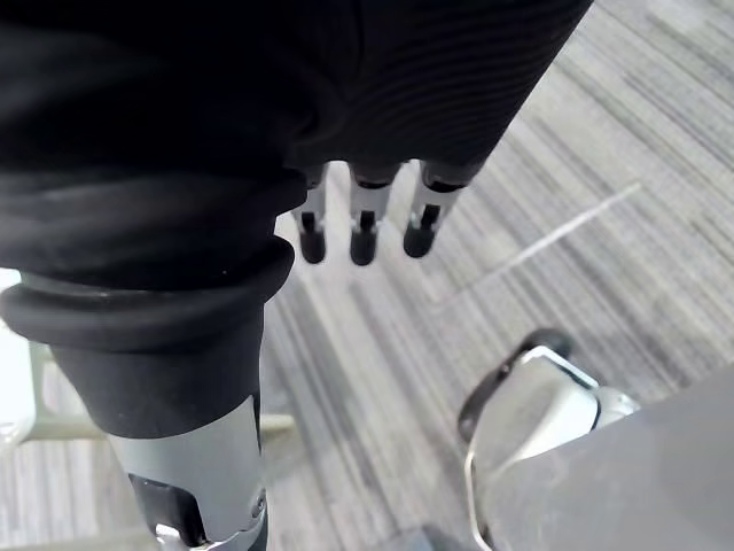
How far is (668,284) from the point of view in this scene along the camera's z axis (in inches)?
19.32

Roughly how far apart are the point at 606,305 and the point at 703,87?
0.404 meters

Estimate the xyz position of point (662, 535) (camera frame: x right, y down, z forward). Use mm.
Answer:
(136, 110, 151)

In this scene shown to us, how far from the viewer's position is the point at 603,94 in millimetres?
606

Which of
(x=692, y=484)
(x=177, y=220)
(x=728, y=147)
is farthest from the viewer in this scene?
(x=728, y=147)

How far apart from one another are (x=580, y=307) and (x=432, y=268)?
227mm

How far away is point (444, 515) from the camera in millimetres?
497

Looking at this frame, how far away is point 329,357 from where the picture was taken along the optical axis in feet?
2.078

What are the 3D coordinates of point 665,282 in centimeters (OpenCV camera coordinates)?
(43.7, -0.8, 49.2)

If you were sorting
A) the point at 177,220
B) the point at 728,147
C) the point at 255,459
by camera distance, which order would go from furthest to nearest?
the point at 728,147, the point at 255,459, the point at 177,220

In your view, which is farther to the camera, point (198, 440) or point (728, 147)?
point (728, 147)

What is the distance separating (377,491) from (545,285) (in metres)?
0.413

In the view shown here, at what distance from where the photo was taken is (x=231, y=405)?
0.216ft

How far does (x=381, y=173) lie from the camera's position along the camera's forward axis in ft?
0.392

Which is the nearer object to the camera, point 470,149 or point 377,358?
point 470,149

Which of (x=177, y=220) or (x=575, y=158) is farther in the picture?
(x=575, y=158)

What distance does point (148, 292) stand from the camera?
0.050m

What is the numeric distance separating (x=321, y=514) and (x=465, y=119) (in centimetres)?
65.3

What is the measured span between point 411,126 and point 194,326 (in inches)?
2.26

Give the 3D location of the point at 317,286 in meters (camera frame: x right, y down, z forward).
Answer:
(-0.081, -0.004, 0.683)

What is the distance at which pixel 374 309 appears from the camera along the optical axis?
2.034 feet

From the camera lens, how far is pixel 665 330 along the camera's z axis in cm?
47.9

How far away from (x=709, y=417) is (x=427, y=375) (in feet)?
1.332
